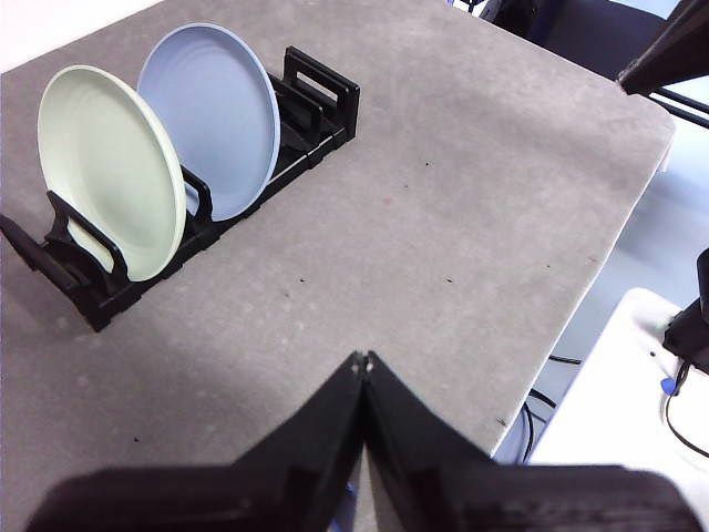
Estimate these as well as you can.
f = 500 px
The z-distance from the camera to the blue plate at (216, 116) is 54.5 centimetres.
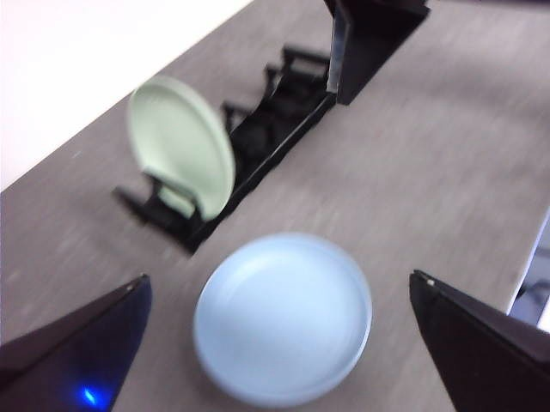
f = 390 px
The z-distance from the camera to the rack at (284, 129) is 64.8 centimetres.
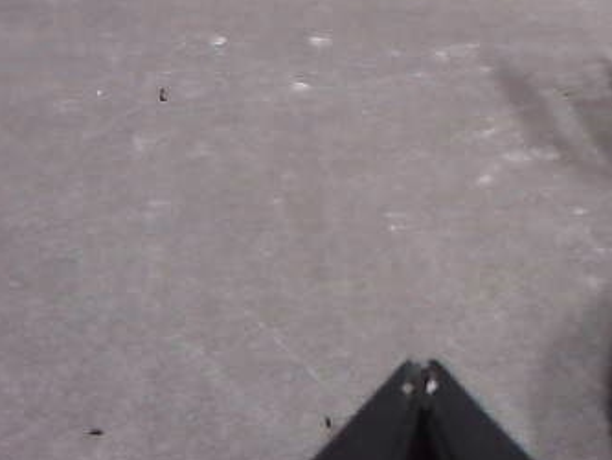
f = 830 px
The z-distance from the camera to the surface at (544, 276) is 33.8 centimetres.
